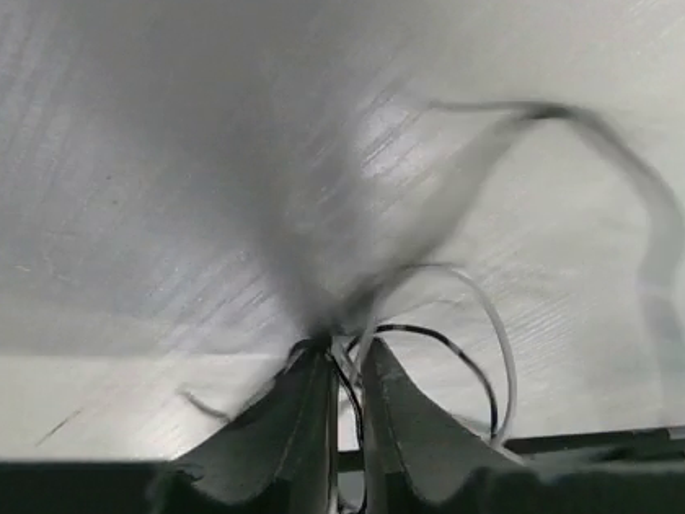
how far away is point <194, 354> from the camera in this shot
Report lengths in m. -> 0.13 m
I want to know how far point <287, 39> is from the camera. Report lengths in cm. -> 6 cm
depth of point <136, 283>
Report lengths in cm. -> 10 cm
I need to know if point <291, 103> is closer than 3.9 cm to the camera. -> No
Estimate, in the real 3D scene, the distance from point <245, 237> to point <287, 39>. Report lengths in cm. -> 4 cm
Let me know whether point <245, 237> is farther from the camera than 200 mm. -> No
